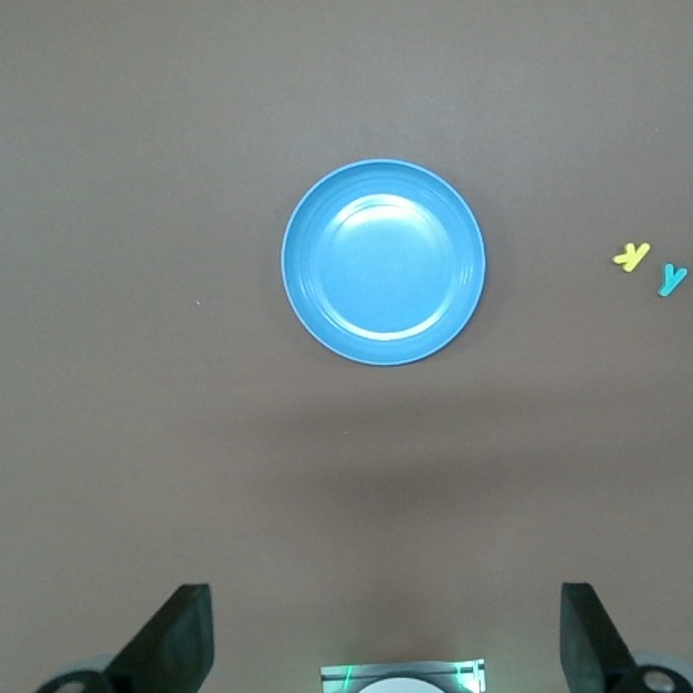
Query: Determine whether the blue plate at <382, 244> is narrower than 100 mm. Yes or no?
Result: No.
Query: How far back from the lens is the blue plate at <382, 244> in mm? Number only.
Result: 586
